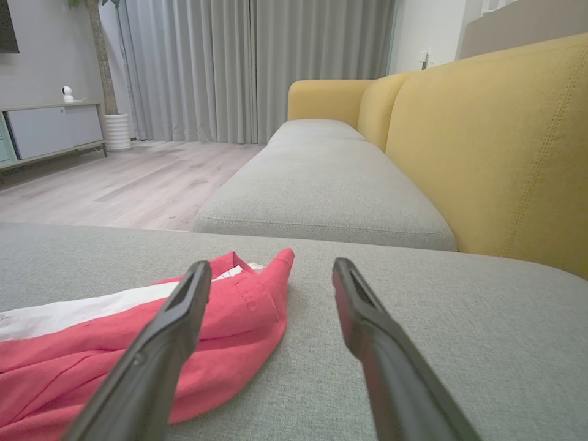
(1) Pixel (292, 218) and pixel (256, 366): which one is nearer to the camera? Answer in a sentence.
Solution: Pixel (256, 366) is closer to the camera.
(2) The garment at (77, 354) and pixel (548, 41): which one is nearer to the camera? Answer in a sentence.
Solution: The garment at (77, 354) is closer to the camera.
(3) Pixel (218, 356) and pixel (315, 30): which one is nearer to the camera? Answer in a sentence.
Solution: Pixel (218, 356) is closer to the camera.
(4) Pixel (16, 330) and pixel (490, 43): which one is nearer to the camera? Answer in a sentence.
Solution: Pixel (16, 330) is closer to the camera.
